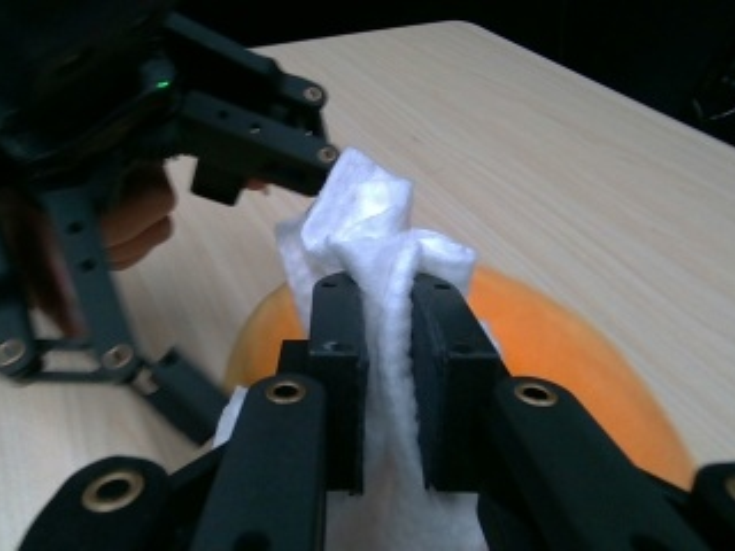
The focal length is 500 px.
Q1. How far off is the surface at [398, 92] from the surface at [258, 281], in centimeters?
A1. 27.7 centimeters.

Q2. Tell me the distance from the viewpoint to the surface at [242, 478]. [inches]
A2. 2.0 inches.

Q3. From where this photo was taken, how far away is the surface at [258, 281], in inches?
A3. 10.8 inches.

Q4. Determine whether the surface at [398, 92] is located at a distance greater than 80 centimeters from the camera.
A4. No.

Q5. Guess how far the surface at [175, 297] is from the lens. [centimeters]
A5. 25.8 centimeters.

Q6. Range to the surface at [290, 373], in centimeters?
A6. 7.7 centimeters.

